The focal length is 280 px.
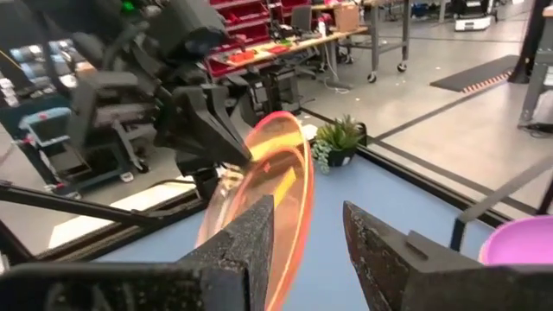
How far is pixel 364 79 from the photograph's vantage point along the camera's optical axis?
11.805 feet

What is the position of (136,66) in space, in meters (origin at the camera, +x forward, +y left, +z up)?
(0.231, 0.117, 0.075)

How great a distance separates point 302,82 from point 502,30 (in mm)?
3371

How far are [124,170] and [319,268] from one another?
234.1cm

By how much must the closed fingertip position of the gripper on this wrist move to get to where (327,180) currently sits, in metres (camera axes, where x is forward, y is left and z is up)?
(0.520, -0.102, -0.035)

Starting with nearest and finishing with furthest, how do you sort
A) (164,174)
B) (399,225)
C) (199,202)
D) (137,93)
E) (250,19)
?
(137,93) → (399,225) → (199,202) → (164,174) → (250,19)

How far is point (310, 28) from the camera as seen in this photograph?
3.343 m

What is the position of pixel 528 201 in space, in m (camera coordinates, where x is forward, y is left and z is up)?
(1.537, -1.388, -0.246)

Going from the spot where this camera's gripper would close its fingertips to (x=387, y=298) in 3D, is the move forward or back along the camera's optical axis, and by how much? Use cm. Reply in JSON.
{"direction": "back", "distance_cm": 3.9}

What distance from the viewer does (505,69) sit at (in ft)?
10.206

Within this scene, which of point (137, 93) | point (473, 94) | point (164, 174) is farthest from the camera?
point (473, 94)

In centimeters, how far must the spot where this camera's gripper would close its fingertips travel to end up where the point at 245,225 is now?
3.6

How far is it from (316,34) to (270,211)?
343.6cm

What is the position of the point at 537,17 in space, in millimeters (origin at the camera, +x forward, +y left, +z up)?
(2384, -2216, 1192)

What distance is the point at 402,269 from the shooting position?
0.207 feet

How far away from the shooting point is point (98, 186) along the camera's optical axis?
2344mm

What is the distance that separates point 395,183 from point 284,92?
8.252 feet

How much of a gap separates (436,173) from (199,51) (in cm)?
197.2

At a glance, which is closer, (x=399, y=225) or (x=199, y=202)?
(x=399, y=225)

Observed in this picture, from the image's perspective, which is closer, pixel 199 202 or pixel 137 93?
pixel 137 93

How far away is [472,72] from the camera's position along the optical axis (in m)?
3.209

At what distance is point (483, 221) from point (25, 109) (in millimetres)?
2552

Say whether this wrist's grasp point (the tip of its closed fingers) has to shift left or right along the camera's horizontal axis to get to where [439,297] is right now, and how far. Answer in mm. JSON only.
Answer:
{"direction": "right", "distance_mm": 19}

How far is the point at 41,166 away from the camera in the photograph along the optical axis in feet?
6.891

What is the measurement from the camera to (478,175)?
178.0 cm

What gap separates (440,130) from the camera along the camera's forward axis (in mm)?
2295
